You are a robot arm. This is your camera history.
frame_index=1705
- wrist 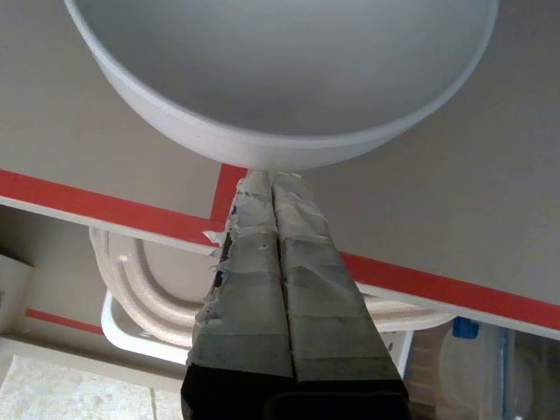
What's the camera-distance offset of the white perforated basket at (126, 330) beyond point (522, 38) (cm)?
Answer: 13.3
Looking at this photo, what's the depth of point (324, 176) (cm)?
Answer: 16.3
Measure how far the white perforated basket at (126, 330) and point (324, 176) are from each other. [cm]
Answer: 24.5
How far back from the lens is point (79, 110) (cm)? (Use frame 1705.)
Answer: 14.8
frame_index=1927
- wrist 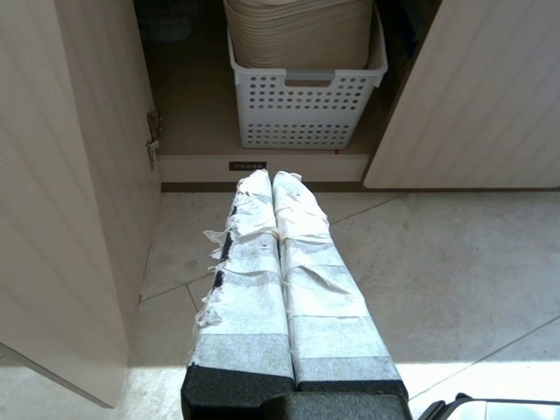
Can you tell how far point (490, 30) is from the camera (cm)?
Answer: 57.2
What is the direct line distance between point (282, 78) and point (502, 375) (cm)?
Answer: 61.5
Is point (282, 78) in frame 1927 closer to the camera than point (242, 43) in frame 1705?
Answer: No
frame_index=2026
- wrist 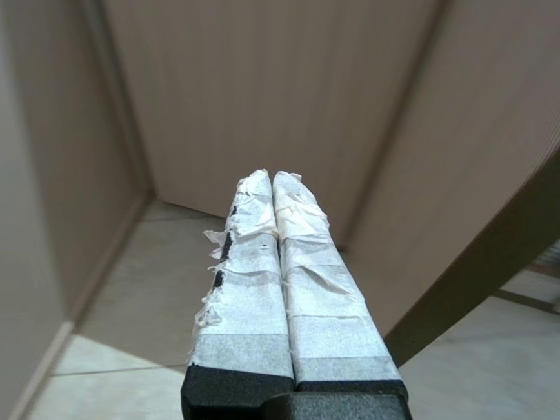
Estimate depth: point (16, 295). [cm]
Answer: 60.5
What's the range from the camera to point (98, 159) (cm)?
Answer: 72.9
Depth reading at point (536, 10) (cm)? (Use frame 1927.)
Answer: 55.4
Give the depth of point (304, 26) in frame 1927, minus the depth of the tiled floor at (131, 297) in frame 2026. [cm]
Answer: -18.6
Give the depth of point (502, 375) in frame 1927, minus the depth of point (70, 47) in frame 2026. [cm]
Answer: 15.4
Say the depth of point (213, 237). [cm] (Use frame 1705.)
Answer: 14.6
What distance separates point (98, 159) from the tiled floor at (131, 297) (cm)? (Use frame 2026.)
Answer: 29.9
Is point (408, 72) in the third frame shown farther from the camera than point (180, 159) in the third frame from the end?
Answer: Yes
